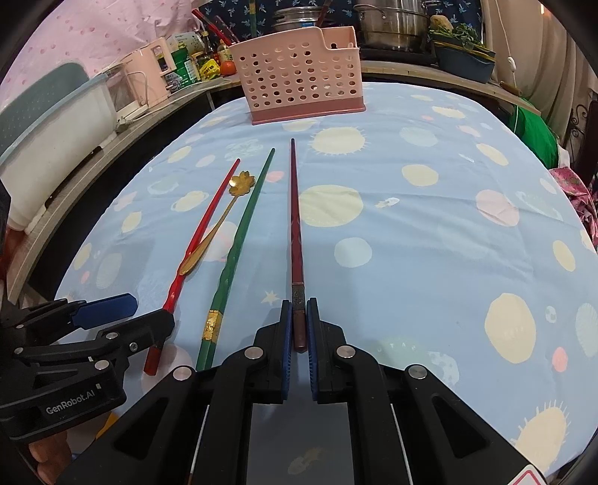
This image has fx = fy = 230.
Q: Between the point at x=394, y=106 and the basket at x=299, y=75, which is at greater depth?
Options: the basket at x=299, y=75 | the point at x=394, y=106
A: the point at x=394, y=106
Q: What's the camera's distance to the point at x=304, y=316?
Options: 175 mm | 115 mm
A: 115 mm
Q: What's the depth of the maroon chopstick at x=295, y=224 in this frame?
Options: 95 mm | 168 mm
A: 168 mm
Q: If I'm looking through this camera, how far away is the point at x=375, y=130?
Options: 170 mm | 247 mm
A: 247 mm
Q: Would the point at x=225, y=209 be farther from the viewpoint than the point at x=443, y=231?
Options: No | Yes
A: Yes
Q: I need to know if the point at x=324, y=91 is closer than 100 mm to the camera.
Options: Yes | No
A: No
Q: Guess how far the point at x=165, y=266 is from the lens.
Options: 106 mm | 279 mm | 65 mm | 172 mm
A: 172 mm
